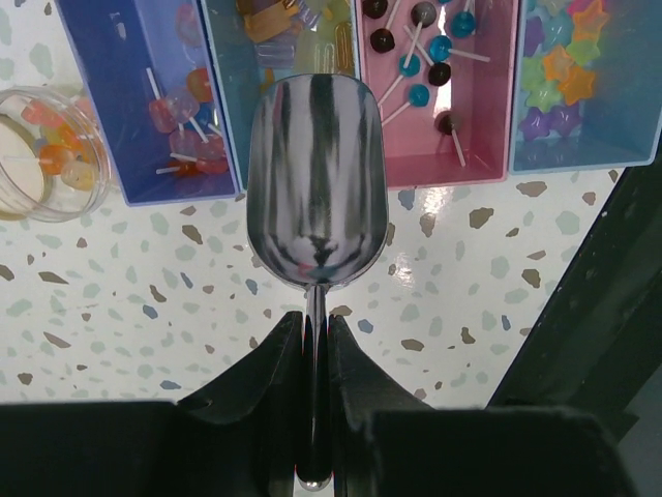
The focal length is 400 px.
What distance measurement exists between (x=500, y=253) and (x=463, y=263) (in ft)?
0.093

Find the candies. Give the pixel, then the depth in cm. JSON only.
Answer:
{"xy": [410, 64], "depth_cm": 24.9}

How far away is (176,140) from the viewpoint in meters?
0.282

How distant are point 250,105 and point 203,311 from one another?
19.5 centimetres

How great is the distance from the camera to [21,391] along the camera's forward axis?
0.428 m

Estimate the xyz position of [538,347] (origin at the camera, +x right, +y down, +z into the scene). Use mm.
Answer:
(173, 82, 345)

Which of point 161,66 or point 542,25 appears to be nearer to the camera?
point 542,25

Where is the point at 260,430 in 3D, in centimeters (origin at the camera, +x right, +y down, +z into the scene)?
(-1.2, 2.8, 6.2)

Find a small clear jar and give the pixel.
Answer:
(41,150)

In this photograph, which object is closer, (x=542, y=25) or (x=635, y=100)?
(x=635, y=100)

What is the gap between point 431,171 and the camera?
239 millimetres

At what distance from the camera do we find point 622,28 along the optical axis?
0.222 metres

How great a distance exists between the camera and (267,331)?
0.365m

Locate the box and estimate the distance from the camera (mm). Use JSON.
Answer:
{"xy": [477, 174], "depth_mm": 226}

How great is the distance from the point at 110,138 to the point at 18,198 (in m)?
0.161

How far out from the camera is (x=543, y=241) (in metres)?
0.306

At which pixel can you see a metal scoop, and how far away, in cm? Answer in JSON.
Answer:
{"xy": [316, 176], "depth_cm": 14.2}

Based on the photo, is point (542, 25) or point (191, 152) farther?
point (191, 152)

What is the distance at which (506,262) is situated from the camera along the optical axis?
31.6cm

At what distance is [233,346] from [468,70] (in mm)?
297

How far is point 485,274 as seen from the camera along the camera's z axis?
0.322 meters
